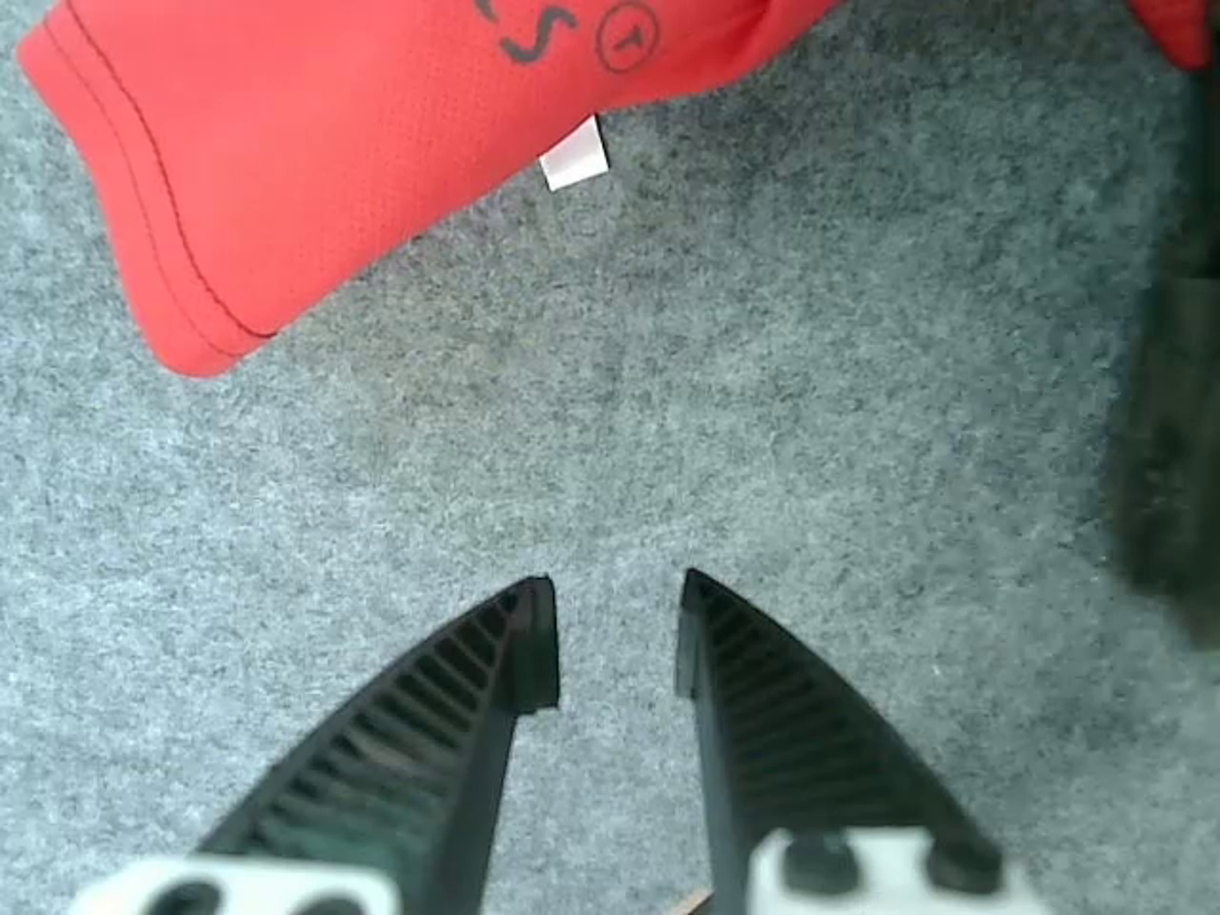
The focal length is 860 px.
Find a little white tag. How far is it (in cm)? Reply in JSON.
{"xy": [572, 157], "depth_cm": 19.0}
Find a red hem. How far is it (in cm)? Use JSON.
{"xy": [157, 210], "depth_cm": 15.2}
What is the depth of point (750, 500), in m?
0.219
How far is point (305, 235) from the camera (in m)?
0.144
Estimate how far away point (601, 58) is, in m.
0.143
